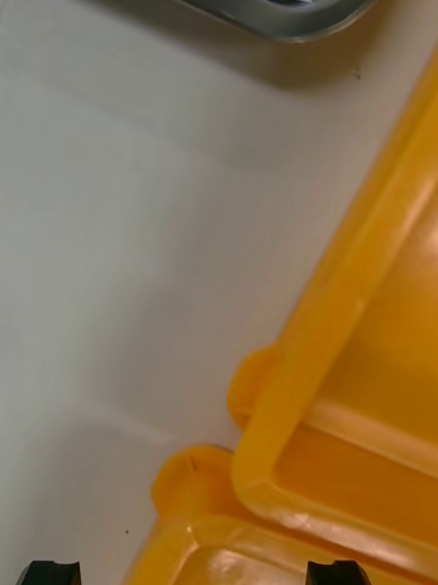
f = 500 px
Are the camera and the spot at pixel (115, 541) separated by more than 40cm?

no

Are the camera and the spot at pixel (170, 438) separated by more than 43cm?

no

Are the camera and the spot at pixel (120, 269) separated by more than 31cm?

no

Are the camera and the spot at pixel (134, 524) separated by more than 10cm?

yes

Are the camera and the spot at pixel (5, 215) separated by more than 40cm?

no

